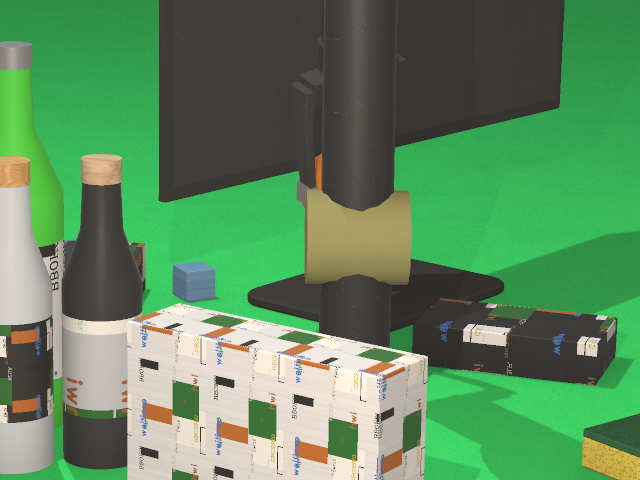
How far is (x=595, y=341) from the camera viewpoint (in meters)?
1.816

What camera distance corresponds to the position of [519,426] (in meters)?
1.712

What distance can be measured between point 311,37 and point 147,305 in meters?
0.308

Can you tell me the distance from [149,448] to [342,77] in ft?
0.959

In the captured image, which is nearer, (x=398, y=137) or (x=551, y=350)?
(x=551, y=350)

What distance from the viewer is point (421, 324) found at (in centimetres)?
185.5

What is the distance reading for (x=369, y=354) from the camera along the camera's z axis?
4.472 ft

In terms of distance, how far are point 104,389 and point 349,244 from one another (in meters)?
0.224

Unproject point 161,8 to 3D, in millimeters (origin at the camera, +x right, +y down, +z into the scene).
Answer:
(-131, -192, 1772)

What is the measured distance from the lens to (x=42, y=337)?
1.572 meters

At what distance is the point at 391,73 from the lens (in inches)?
59.40

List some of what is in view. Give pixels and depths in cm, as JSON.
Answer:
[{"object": "cube", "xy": [193, 281], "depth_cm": 204.0}, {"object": "bottle", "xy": [98, 322], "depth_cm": 157.0}]

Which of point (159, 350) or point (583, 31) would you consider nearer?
point (159, 350)

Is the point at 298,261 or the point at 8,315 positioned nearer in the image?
the point at 8,315

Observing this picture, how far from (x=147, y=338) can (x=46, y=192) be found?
0.258 m

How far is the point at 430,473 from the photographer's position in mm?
1604

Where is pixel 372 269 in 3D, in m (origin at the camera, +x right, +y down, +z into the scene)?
(0.037, 0.021, 1.512)

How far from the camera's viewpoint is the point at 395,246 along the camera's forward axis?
4.936 ft
